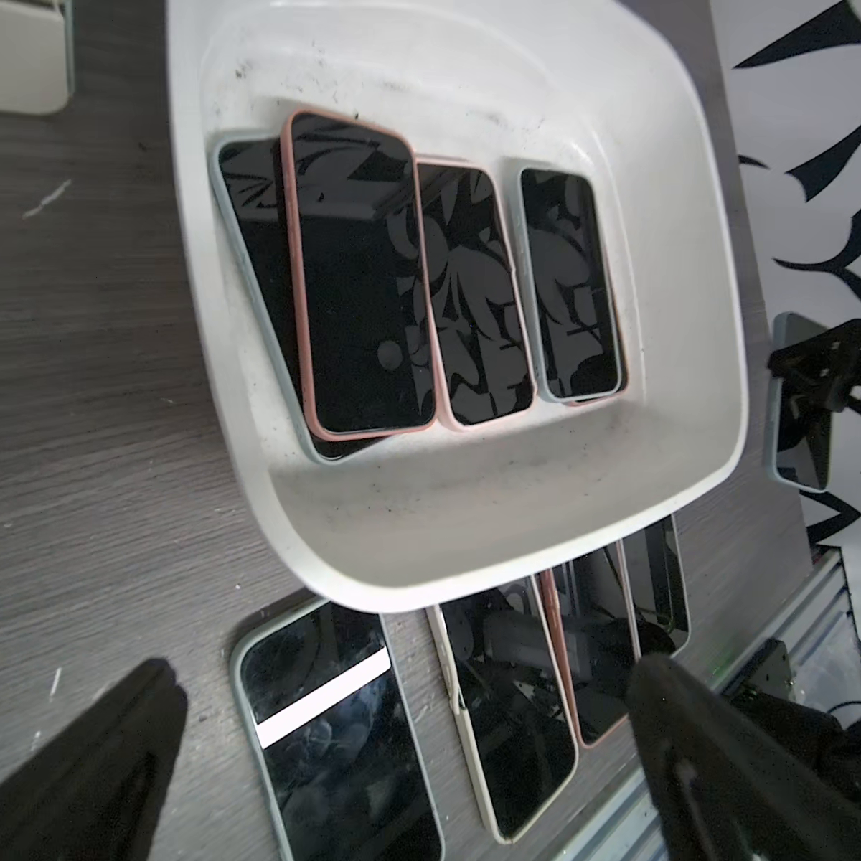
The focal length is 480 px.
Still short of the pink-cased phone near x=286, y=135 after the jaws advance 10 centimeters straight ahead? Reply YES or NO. YES.
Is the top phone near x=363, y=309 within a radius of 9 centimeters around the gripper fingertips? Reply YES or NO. NO.
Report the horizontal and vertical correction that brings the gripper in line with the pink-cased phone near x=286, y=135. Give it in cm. 5.0 centimeters left and 9.6 centimeters up.
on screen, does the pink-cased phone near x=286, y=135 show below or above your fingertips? Above.
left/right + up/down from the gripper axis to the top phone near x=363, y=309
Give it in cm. 1.6 centimeters left and 2.5 centimeters up.
